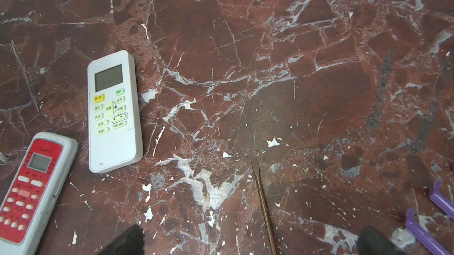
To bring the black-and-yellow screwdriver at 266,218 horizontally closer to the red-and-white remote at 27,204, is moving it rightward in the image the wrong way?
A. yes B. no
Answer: A.
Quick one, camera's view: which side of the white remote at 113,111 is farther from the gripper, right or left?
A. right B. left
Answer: B.
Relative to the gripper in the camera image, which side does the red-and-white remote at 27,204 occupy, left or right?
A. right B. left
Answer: B.
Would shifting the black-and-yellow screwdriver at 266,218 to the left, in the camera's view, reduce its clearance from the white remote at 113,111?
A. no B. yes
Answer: B.
